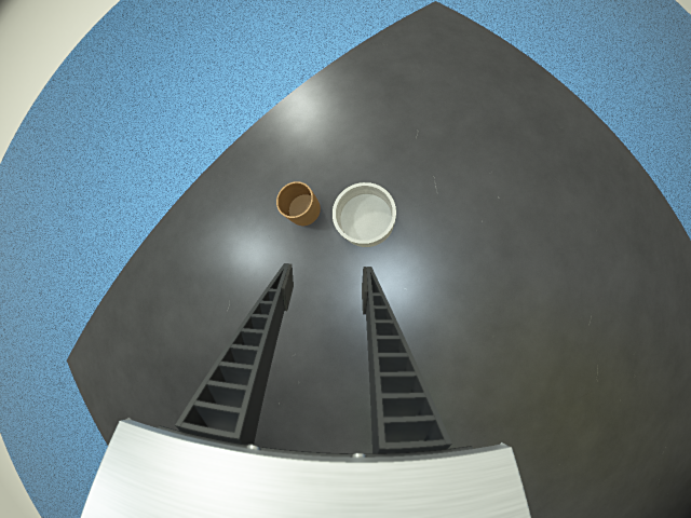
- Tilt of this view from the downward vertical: 13 degrees
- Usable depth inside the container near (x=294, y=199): 3.1 centimetres
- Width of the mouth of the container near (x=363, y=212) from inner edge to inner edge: 5.4 centimetres
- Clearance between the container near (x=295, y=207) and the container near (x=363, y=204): 1.9 centimetres
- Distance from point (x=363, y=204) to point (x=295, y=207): 7.4 centimetres
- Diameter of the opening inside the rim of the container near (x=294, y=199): 3.5 centimetres
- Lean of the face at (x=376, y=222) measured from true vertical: 90 degrees
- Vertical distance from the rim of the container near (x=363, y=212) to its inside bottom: 2.0 centimetres
